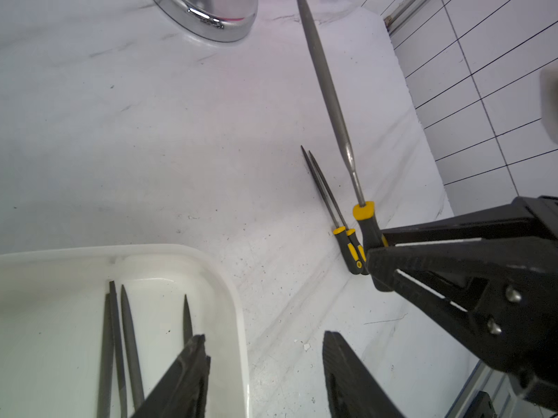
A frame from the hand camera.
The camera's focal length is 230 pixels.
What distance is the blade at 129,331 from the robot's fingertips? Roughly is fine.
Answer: 5 inches
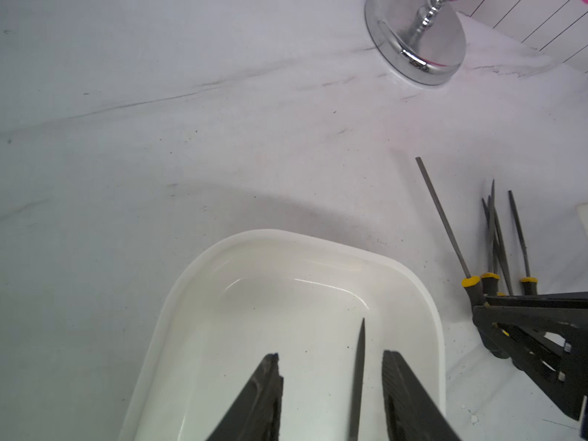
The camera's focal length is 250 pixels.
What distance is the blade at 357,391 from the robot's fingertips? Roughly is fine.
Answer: 5 inches
